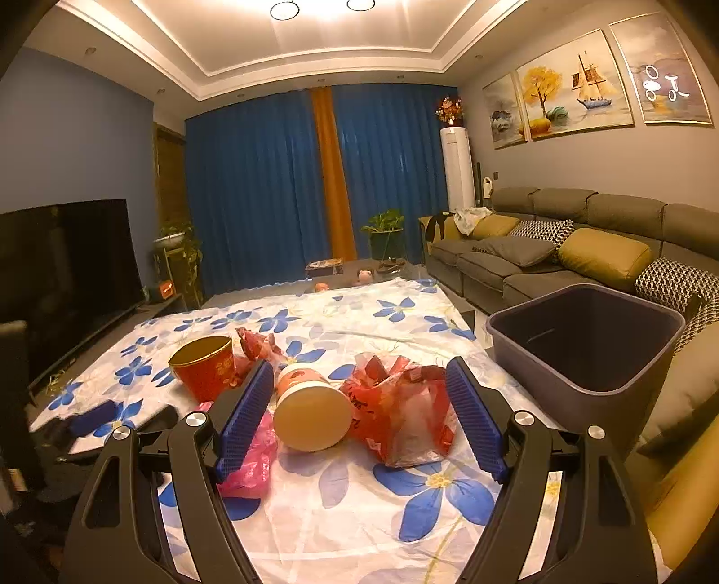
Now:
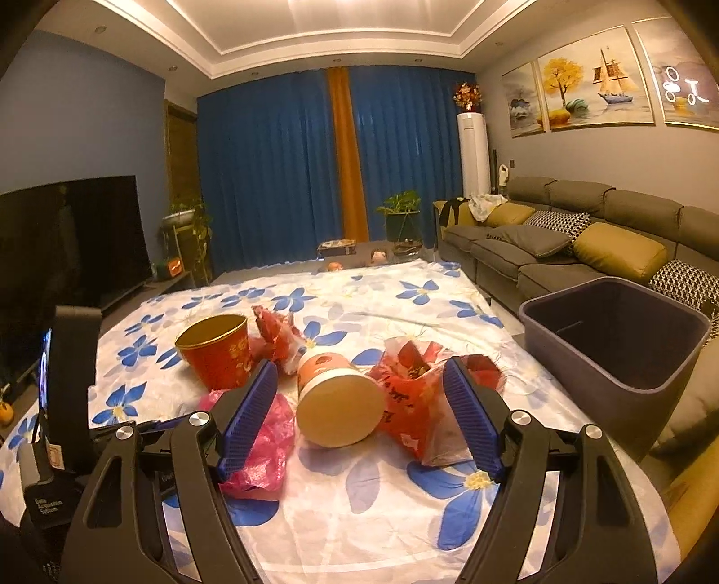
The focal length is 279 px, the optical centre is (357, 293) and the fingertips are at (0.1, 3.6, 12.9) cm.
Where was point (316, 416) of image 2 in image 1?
[291, 424]
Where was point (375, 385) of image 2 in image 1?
[341, 395]
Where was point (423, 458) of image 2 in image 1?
[386, 460]
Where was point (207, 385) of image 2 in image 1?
[198, 399]
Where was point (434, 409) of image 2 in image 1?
[396, 416]
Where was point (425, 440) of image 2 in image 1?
[387, 444]
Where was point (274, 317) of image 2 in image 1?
[256, 338]
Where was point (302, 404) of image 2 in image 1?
[278, 414]
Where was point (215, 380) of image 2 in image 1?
[205, 394]
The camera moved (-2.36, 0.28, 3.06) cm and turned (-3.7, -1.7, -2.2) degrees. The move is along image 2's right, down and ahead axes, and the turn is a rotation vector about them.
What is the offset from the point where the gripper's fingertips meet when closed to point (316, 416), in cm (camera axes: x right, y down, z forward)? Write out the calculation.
Match in image 1: (291, 424)
Lens distortion: too large to triangulate
Estimated depth ≈ 19.4 cm
Right of the camera ≈ -3.1 cm
Down from the camera ≈ 9.3 cm
Offset = (right, down, depth) - fingertips = (-3.1, 9.3, 19.4) - (0.1, 3.6, 12.9) = (-3.2, 5.7, 6.5) cm
Would the fingertips close on that exact spot? no
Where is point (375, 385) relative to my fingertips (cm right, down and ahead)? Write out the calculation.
Match in image 1: (341, 395)
Lens distortion: small
Without the rotation = (341, 395) rotated by (3.7, 1.7, 2.2) degrees = (346, 374)
Disparity in x = 346 - 375 = -29 px
Pixels from centre = 346 - 357 = -11 px
Depth = (focal length * move right - pixels from centre * move ahead) / disparity = (279 * (-2.36) - (-11) * 3.06) / (-29) = (-658.44 - (-33.66)) / (-29) = -624.78 / (-29) = 21.5 cm
Right of the camera ≈ 1.4 cm
Down from the camera ≈ 7.3 cm
Offset = (right, down, depth) - fingertips = (1.4, 7.3, 21.5) - (0.1, 3.6, 12.9) = (1.3, 3.7, 8.6) cm
Would the fingertips close on that exact spot? no
